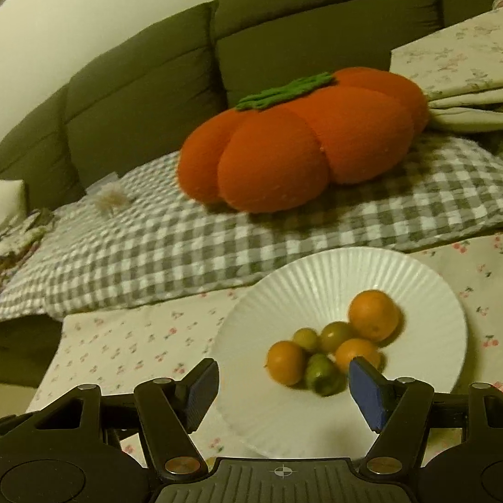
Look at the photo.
Question: The brownish fruit at pixel <374, 316> remains still. In the picture, must the white plate at pixel <282, 422> travel down or up to get to it?
a: up b: down
Answer: a

Question: To get to the brownish fruit at pixel <374, 316>, must the white plate at pixel <282, 422> move right or left in the picture?
a: left b: right
Answer: b

Question: From what you can see, is the brownish fruit at pixel <374, 316> too wide to fit between fingers opened to 7.8 cm?
a: No b: Yes
Answer: a

